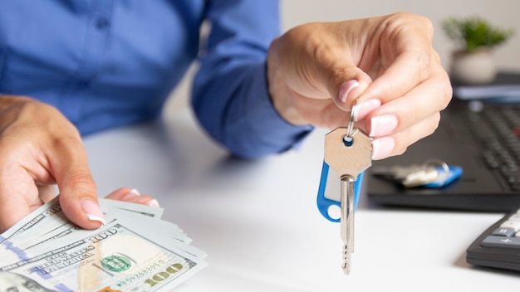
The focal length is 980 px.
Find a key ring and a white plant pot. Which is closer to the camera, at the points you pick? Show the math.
Key ring: at (350, 125), depth ≈ 55.1 cm
White plant pot: at (473, 66), depth ≈ 124.4 cm
Comparison: 55.1 < 124.4
Answer: key ring
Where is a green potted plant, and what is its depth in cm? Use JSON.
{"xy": [473, 48], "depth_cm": 127.3}
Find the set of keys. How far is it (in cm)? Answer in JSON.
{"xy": [349, 172], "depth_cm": 56.6}
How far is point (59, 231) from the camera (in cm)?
63.2
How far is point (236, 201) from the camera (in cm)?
76.5
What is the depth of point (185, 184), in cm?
80.2
